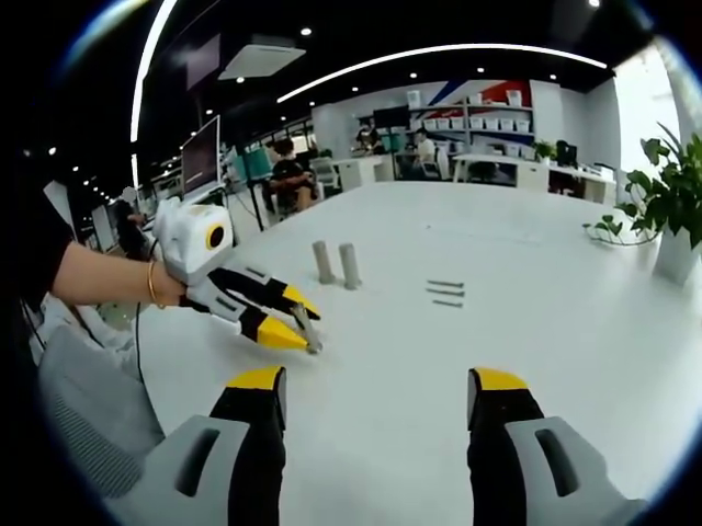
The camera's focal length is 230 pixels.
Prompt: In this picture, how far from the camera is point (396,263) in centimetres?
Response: around 38 cm

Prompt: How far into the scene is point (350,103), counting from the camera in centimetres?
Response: around 507 cm

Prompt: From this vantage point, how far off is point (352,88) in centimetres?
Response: around 467 cm

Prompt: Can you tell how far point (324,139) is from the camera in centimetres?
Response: around 549 cm

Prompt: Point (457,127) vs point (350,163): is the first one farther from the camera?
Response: yes

